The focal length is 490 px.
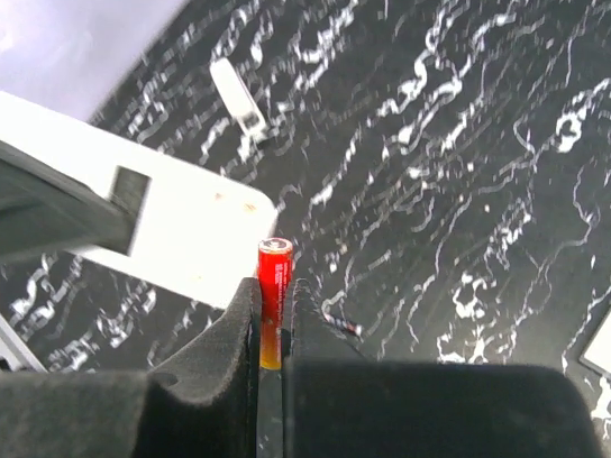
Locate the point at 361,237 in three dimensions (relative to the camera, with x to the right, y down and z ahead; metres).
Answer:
(0.058, 0.009, 0.506)

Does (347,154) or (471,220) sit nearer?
(471,220)

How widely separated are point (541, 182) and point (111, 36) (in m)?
0.595

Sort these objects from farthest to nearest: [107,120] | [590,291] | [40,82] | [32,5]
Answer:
[107,120], [40,82], [32,5], [590,291]

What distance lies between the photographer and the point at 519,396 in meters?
0.033

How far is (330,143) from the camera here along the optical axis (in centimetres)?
56.0

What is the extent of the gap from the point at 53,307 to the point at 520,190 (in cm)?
55.3

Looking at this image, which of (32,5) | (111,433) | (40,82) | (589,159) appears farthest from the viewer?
(40,82)

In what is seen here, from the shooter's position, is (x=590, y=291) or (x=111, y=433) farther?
(x=590, y=291)

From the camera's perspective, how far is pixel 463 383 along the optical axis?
0.112 feet

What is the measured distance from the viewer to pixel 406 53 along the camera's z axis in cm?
57.3

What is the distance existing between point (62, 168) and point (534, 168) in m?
0.428

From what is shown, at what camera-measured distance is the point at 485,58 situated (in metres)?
0.538

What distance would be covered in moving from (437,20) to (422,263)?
300 millimetres

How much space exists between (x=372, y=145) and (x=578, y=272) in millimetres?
241

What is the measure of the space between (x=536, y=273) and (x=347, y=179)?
0.694ft

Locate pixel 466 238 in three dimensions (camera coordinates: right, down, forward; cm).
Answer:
(15.6, 0.9, 47.1)

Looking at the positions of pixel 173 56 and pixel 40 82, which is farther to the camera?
pixel 173 56

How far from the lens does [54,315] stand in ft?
1.947

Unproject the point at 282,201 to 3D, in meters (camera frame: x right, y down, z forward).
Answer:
(-0.026, -0.031, 0.551)

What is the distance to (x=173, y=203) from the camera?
0.201 meters

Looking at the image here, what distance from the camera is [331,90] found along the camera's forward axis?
0.586m

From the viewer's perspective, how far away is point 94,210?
194mm
